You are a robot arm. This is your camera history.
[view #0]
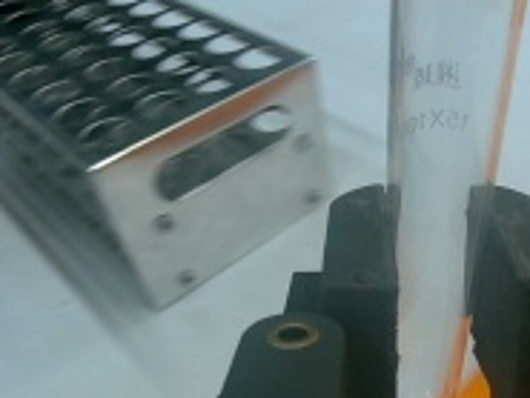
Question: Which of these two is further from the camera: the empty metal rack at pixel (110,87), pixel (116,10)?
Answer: pixel (116,10)

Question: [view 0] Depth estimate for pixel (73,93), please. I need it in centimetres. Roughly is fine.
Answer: 28

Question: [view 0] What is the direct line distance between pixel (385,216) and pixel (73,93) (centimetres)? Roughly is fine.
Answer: 22

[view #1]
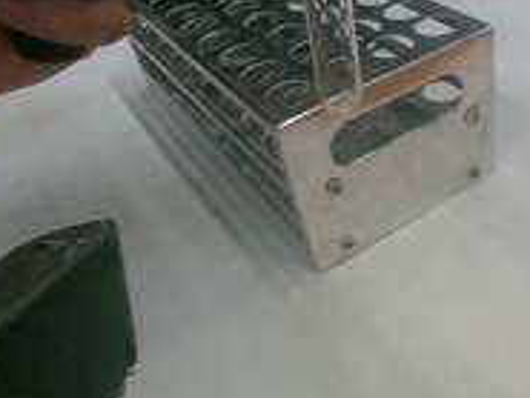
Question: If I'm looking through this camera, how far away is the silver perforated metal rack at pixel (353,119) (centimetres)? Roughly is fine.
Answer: 24

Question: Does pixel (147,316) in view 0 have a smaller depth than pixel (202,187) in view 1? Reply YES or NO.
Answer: YES

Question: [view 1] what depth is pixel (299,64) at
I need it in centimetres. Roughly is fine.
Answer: 26

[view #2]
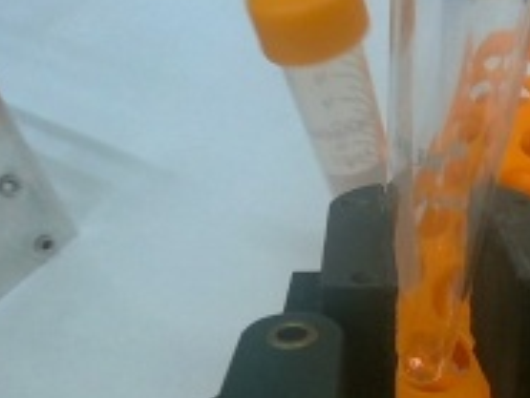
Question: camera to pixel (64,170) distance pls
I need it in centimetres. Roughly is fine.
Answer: 32

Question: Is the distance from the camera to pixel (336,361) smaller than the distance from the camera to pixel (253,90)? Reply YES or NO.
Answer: YES

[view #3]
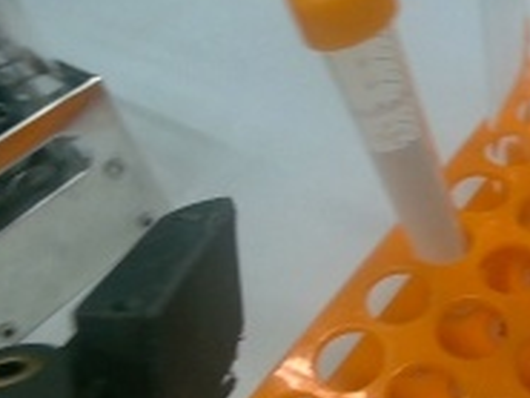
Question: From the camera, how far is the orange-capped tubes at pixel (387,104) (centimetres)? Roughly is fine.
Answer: 14

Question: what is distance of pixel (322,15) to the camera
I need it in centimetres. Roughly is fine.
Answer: 12

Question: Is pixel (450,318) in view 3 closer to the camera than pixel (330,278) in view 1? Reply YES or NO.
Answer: YES

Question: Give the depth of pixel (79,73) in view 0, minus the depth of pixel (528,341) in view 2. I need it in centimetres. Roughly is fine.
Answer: 22

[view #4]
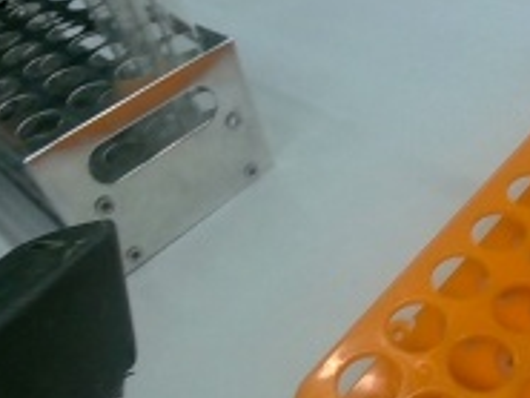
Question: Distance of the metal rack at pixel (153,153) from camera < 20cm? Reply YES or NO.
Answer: NO

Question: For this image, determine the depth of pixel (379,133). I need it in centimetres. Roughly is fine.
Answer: 33

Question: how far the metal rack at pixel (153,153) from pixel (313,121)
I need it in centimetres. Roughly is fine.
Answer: 10

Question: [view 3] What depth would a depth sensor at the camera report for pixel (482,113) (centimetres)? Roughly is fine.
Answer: 29

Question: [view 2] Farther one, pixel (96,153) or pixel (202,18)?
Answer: pixel (202,18)

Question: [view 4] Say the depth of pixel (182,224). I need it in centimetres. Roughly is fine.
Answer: 31

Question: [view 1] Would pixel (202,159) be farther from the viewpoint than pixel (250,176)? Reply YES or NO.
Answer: YES

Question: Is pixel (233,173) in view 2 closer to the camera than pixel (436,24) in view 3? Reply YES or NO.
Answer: YES

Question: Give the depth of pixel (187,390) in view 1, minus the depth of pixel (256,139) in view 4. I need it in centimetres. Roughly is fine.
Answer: -8

